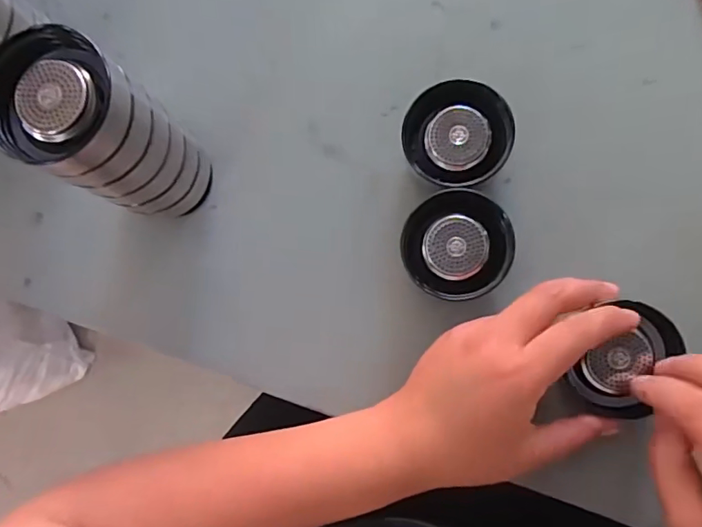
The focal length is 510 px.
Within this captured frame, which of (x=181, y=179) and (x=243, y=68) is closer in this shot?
(x=181, y=179)

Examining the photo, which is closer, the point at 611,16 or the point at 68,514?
the point at 68,514

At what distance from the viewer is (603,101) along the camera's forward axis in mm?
349

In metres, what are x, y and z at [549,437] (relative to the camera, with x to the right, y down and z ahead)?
(0.110, 0.097, 0.277)

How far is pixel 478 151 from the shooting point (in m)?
0.328

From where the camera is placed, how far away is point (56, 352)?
3.428 ft

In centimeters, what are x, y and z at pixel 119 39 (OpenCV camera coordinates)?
(-17.5, -16.8, 40.5)

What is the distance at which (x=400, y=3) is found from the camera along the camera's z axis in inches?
14.68

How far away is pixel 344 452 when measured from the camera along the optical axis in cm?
28.8

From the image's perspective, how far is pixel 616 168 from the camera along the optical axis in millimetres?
346

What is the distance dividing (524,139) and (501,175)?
2.7cm

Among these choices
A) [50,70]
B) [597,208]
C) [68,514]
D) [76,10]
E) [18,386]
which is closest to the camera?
[50,70]

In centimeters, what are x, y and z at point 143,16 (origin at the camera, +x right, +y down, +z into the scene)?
(-15.3, -18.1, 39.5)

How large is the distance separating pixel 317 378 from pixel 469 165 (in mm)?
174

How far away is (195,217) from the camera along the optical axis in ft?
1.218

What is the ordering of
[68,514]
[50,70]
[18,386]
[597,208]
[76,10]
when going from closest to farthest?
[50,70], [68,514], [597,208], [76,10], [18,386]

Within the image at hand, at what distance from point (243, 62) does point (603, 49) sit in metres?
0.246

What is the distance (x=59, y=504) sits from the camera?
0.933 ft

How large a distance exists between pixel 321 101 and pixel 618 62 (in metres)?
0.200

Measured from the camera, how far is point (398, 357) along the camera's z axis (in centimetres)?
35.0

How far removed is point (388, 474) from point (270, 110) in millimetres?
257

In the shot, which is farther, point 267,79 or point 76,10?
point 76,10

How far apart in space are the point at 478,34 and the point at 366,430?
0.275 m
